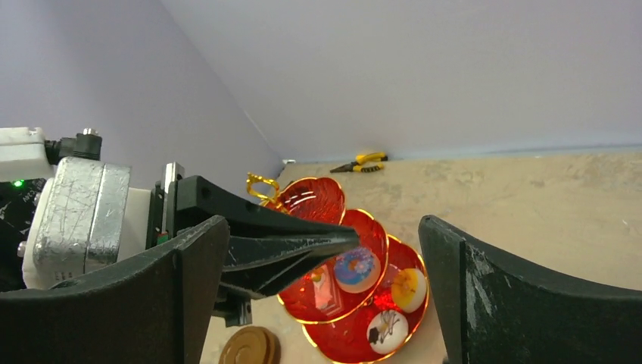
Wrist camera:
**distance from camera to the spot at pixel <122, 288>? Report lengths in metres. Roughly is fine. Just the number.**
0.07

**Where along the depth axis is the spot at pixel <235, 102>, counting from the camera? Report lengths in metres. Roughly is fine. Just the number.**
0.98

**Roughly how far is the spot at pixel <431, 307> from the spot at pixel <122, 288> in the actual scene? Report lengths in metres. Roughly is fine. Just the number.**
0.53

